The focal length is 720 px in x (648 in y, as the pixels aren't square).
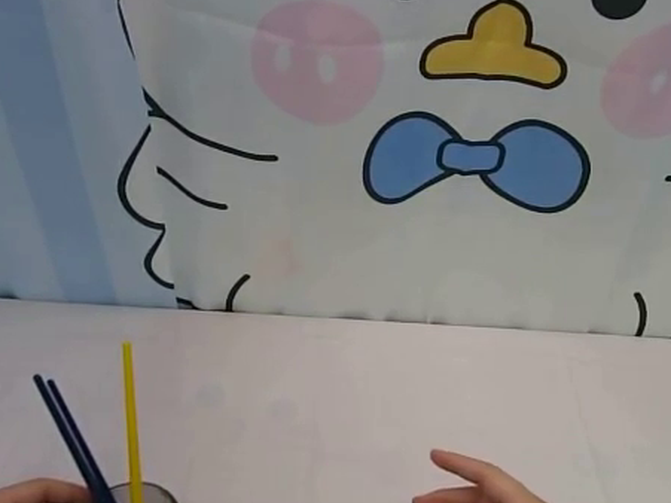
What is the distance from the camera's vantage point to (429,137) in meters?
0.666

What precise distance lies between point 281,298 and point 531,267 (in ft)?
0.878

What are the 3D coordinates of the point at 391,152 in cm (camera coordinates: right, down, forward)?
(5.2, -10.2, 66.0)

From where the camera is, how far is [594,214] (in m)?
0.699

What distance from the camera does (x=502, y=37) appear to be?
0.602 metres

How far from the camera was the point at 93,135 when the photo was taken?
0.620 metres

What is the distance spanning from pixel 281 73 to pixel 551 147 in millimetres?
258

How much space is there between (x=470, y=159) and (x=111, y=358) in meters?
0.424

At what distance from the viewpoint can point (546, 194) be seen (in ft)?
2.222

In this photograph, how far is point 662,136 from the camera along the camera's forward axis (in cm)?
64.1

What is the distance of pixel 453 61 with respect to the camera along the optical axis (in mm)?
612

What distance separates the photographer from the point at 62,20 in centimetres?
54.9

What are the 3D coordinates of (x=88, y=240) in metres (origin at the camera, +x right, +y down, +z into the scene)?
(-0.242, -0.013, 0.710)

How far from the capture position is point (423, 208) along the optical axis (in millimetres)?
705

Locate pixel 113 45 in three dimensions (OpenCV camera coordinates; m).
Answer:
(-0.181, -0.186, 0.583)

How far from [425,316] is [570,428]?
0.636ft
